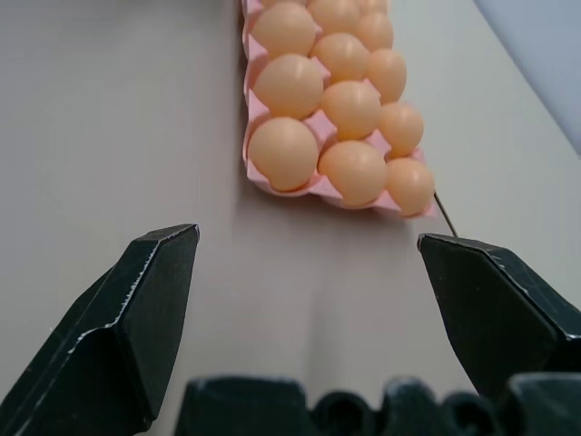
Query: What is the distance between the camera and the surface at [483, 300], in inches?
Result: 2.9
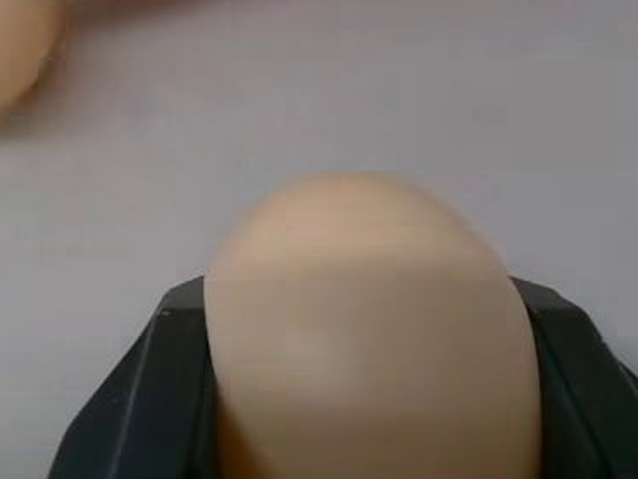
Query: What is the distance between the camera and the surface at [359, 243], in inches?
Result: 2.8
